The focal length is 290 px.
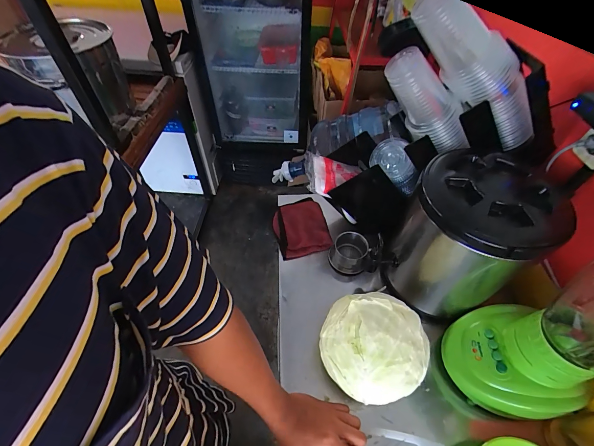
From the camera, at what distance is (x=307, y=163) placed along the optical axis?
2.036 ft

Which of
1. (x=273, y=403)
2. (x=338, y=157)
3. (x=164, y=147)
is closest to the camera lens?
(x=273, y=403)

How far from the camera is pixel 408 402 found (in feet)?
2.368

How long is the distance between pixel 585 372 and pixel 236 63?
157.2 cm

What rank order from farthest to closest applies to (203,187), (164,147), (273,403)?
(203,187) → (164,147) → (273,403)

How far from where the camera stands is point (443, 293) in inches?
21.48

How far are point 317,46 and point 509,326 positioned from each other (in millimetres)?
1254

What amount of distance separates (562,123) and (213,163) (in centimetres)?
162.0

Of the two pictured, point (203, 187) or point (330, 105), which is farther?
point (203, 187)

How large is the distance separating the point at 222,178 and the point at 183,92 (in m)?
0.616

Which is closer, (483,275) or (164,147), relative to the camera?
(483,275)

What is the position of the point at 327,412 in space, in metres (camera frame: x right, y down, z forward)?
(0.049, 0.304, 0.459)

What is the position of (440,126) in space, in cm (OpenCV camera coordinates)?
(25.0, -16.8, 49.7)

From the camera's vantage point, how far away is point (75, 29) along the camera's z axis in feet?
2.835

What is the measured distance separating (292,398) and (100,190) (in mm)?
443

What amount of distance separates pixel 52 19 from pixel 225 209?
1.163 meters

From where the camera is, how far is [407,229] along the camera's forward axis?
56.8 cm

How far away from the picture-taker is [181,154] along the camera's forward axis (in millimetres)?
1548

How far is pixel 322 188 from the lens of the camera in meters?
0.596

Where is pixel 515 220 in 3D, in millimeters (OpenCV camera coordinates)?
(326, -3, 426)

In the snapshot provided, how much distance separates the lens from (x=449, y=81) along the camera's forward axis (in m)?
0.458

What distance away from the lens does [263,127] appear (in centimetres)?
168.2

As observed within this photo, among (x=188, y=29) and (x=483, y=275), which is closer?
(x=483, y=275)
